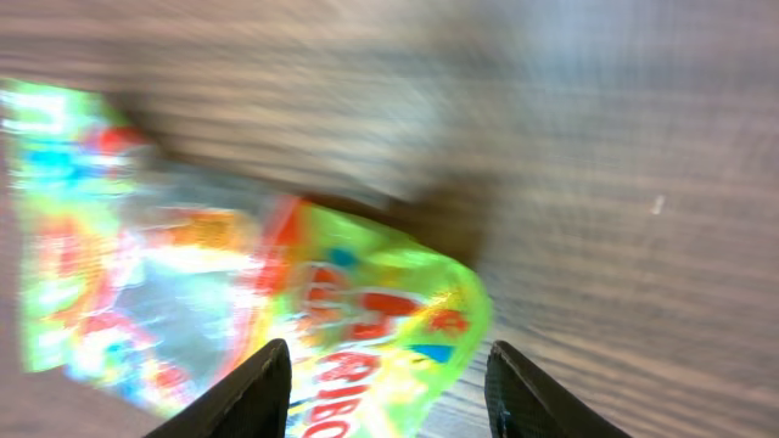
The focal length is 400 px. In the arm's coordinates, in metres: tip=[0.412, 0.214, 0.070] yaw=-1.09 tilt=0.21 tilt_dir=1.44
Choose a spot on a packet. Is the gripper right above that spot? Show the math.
Packet: at (188, 265)
Where the gripper would land: (408, 279)
Error right in the image ≈ -0.084 m
Error up in the image ≈ -0.001 m
Image right, in the arm's axes = (cos(yaw), sin(yaw)) = (cos(-1.09), sin(-1.09)) = (0.462, -0.887)
Image up, in the arm's axes = (-sin(yaw), cos(yaw)) = (0.887, 0.462)
Move = error right · image right + error up · image up = -0.084 · (0.462, -0.887) + (-0.001) · (0.887, 0.462) = (-0.040, 0.074) m
Target = tip + move = (0.412, 0.214) + (-0.040, 0.074) = (0.372, 0.288) m
Length of the move = √((-0.040)² + 0.074²) = 0.084 m
Lined up (within 0.02 m)? 0.084 ≥ 0.02, so no
